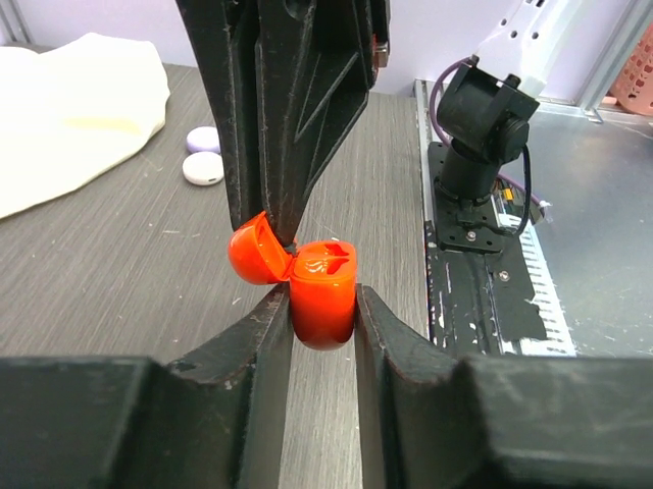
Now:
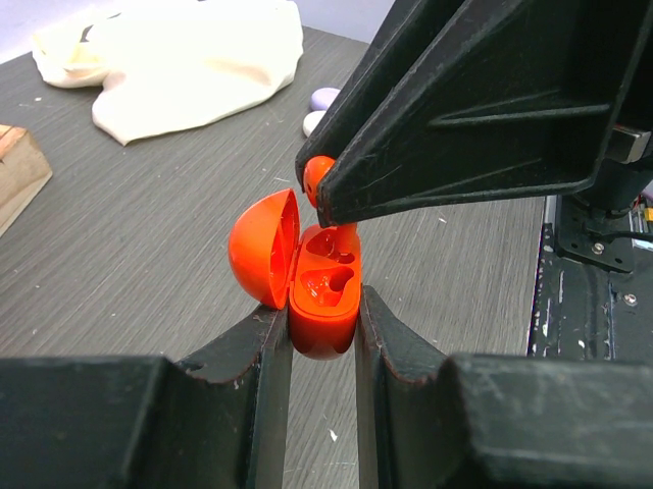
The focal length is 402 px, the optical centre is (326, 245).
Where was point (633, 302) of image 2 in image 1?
[506, 277]
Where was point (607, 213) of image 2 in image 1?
[473, 202]
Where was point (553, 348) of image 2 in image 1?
[451, 337]
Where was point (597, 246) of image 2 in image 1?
[470, 234]
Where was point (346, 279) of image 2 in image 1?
moved
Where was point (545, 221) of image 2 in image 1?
[425, 219]
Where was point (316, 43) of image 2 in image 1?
[182, 80]
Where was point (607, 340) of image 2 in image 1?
[492, 317]
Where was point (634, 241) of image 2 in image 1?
[499, 222]
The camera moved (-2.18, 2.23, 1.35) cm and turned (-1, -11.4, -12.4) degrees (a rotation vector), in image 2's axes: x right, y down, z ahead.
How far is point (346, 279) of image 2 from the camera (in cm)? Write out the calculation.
Same point in image 1: it moved, so can't triangulate
Estimated depth ≈ 12.4 cm
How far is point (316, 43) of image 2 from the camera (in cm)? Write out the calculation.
Same point in image 1: (182, 80)
Lens distortion: small
With the camera's turn undone = (182, 80) rotated by (1, 11.4, 12.4) degrees = (303, 61)
Shift in y = 61 − 43 = 18 px
Pixels from centre = 61 − 245 = -184 px
Depth = (focal length × move down − pixels from centre × move ahead) / shift = (402 × 2.23 − (-184) × 1.35) / 18 = (896.46 − (-248.4)) / 18 = 1144.86 / 18 = 63.6 cm
